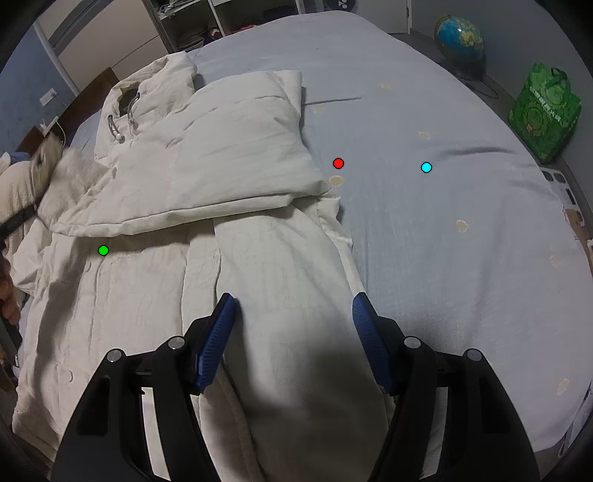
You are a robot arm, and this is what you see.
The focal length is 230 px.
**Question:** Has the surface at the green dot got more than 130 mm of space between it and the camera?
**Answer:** yes

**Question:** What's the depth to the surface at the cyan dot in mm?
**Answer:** 182 mm

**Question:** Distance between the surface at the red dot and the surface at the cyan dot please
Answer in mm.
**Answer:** 85 mm

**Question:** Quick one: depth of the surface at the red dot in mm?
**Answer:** 201 mm

